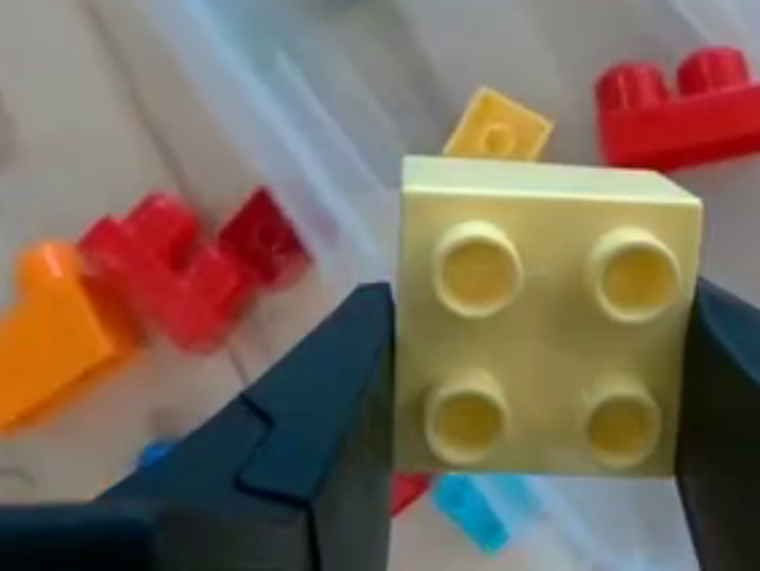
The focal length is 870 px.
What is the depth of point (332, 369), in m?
0.080
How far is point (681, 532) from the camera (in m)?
0.324
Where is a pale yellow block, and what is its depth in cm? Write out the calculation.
Position in the image: (550, 252)
Edges: (397, 312), (685, 327)
Apparent size = sqrt((685 - 397)^2 + (327 - 312)^2) = 288 px
True size ≈ 3.1 cm
Distance = focal length * true size / apparent size = 870 * 3.1 / 288 = 9.4 cm
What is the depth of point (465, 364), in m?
0.091
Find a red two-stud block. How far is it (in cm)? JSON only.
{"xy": [668, 134], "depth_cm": 30.9}
